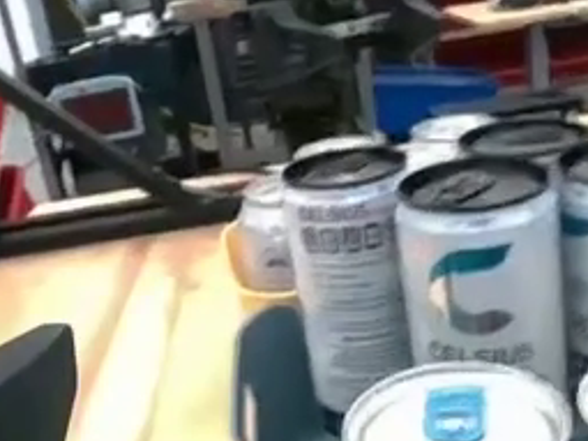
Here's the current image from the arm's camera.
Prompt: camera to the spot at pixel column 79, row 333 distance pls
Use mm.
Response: 578 millimeters.

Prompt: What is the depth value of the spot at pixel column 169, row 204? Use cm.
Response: 77.2 centimeters.

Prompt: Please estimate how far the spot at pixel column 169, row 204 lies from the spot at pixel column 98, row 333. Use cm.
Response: 22.6 centimeters.

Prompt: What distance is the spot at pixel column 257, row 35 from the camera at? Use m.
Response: 0.555 meters.

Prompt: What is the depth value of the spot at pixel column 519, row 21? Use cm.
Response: 250.0 centimeters.

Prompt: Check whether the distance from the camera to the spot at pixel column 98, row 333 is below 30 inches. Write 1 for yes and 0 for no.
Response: 1

